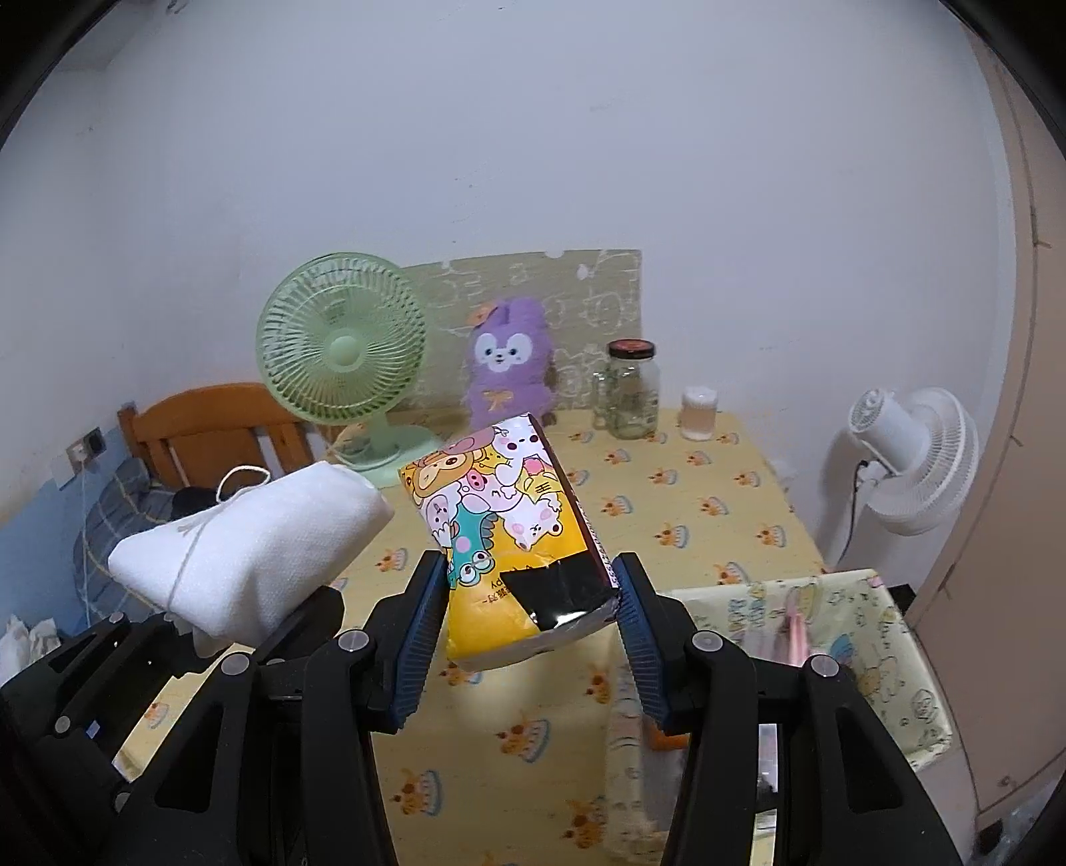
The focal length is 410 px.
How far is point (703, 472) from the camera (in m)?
0.52
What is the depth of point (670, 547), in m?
0.40
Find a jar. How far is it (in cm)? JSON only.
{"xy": [627, 386], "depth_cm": 57.9}
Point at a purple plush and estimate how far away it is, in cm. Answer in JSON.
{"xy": [512, 341], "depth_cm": 60.8}
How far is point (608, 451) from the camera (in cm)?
58.6
